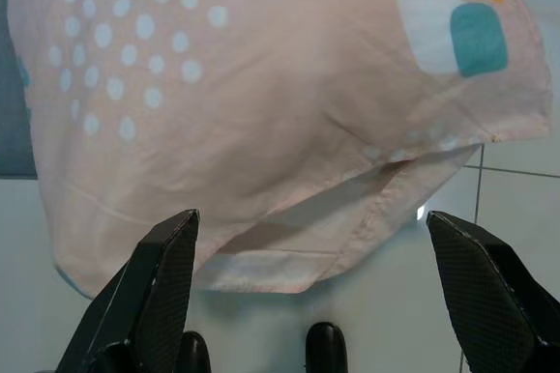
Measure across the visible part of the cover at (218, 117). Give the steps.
Real size ≈ 41.1 cm
Edge pixels: (30, 121), (551, 111)
Size in pixels = sqrt((551 - 30)^2 + (121 - 111)^2) = 521 px
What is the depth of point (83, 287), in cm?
27.6
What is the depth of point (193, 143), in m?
0.265
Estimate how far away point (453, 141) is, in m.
0.323
